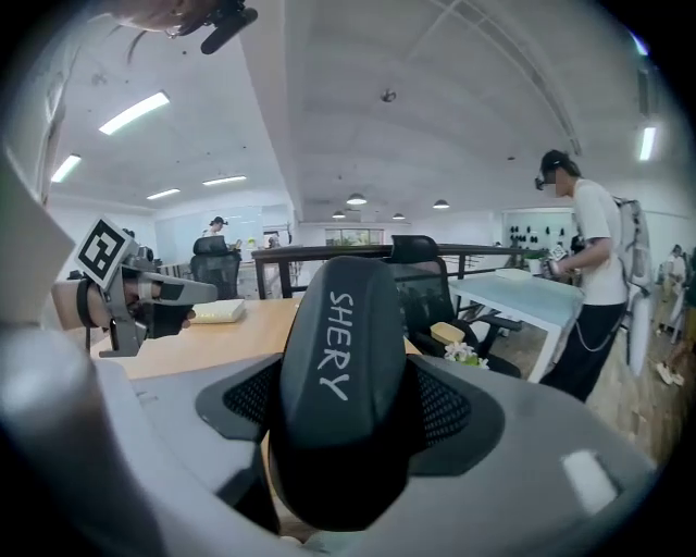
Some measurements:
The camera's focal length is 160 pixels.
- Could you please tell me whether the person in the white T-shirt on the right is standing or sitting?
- Standing upright
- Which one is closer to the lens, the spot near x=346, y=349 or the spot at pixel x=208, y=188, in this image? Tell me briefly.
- The spot near x=346, y=349, by the look of it.
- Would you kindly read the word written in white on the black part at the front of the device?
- The word reads "SHERY".
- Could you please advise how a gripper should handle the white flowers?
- Please grasp them gently, with light pressure, so that the petals are not crushed.
